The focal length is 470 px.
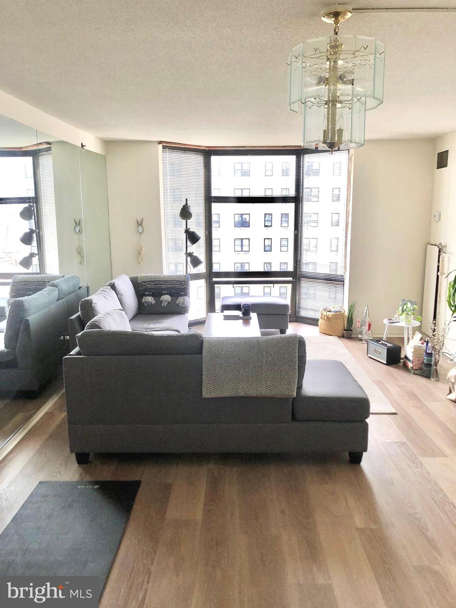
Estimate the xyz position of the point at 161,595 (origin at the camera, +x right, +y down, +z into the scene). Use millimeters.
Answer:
(-279, 1229, 1999)

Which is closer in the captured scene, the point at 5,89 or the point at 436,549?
the point at 436,549

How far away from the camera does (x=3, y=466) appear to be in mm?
3059

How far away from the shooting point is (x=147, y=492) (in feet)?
9.02

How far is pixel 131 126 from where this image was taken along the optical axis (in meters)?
4.90

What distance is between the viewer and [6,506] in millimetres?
2621

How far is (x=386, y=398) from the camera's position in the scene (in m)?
4.16

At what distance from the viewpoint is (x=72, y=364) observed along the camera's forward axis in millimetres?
2943

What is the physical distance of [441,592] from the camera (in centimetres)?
201

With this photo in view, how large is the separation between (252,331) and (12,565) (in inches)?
117

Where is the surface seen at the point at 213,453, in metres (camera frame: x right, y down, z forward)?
(-0.10, 1.01, 3.20)

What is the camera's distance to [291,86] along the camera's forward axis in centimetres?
227

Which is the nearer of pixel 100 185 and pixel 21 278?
pixel 21 278

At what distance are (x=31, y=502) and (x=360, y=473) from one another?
6.40 feet

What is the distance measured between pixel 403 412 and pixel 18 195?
3.40 m

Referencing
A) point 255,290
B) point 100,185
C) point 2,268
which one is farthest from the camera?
point 255,290

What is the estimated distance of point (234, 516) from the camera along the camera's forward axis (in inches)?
99.8

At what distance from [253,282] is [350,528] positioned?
15.4 ft

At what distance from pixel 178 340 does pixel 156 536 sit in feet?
3.58

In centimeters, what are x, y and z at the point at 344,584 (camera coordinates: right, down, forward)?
(51, 122, 205)

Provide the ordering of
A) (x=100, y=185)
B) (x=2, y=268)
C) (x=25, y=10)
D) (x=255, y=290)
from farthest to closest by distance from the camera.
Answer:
(x=255, y=290) → (x=100, y=185) → (x=2, y=268) → (x=25, y=10)

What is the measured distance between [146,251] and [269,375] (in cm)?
380
